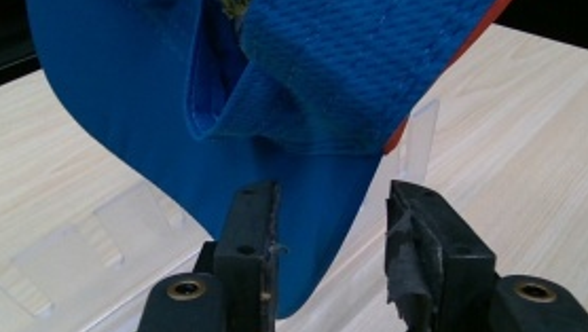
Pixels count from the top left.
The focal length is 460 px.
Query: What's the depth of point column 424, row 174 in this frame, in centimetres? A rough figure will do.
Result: 29 centimetres.
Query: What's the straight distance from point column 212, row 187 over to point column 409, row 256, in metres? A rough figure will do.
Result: Somewhere around 0.09 metres.
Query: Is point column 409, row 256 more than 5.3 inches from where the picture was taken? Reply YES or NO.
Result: NO
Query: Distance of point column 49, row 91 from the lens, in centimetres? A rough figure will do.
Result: It's about 43 centimetres away.
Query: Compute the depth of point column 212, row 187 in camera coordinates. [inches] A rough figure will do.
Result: 6 inches.
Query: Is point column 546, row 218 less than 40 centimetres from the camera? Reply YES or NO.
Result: YES
